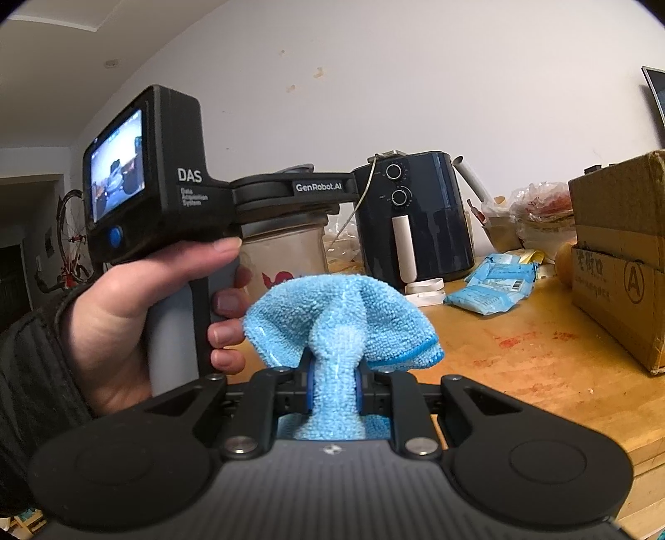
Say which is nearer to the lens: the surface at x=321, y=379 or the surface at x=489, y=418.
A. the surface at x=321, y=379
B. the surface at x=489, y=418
B. the surface at x=489, y=418
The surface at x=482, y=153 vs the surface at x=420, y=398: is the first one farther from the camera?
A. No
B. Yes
B. Yes
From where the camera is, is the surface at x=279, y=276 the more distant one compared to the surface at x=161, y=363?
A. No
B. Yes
B. Yes
